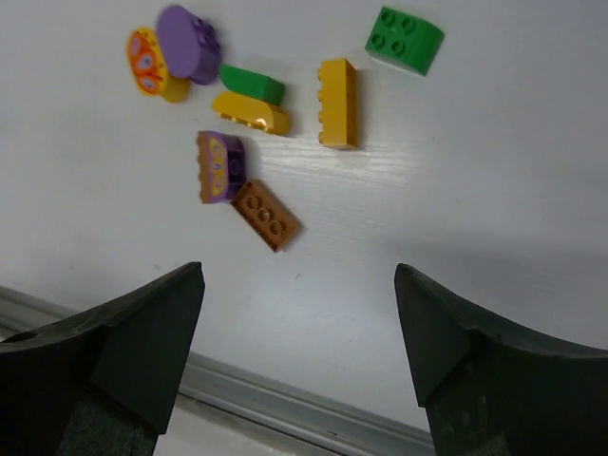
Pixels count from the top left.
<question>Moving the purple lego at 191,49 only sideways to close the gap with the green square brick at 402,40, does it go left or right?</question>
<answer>right</answer>
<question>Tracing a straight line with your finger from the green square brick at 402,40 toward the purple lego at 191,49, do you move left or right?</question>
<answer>left</answer>
